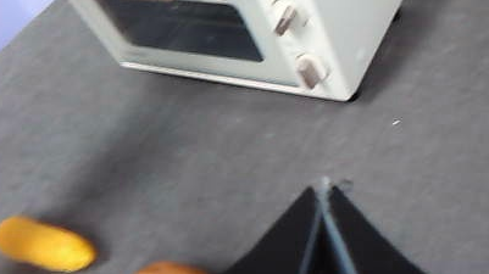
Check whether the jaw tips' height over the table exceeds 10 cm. yes
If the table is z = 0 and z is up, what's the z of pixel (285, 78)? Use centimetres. 4.9 cm
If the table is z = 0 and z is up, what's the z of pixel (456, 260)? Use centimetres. 0.0 cm
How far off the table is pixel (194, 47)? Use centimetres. 7.1 cm
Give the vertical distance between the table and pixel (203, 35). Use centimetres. 8.1 cm
